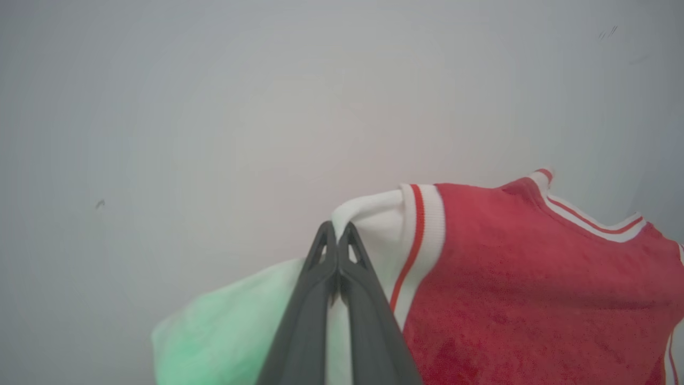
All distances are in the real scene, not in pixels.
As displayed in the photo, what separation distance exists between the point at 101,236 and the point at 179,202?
0.072m

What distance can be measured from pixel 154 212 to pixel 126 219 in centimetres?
2.4

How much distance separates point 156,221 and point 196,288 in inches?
3.05

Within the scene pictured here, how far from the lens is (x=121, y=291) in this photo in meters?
0.241

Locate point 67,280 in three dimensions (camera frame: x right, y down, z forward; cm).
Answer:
(-24.9, 8.8, 22.7)

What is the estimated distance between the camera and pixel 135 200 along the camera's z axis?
232 millimetres

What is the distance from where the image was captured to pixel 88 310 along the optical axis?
0.777ft

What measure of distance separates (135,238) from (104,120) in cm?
10.9

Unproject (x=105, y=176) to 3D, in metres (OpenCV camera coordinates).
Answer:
(-0.205, -0.008, 0.224)

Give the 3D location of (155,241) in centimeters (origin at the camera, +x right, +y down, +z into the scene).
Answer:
(-17.3, 5.4, 24.2)

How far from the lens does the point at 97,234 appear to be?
0.747 feet

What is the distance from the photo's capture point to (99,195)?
0.735 feet

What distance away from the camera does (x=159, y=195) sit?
0.236 m

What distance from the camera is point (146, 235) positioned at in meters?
0.239

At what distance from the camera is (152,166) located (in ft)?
0.760

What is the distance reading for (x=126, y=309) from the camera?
0.811ft
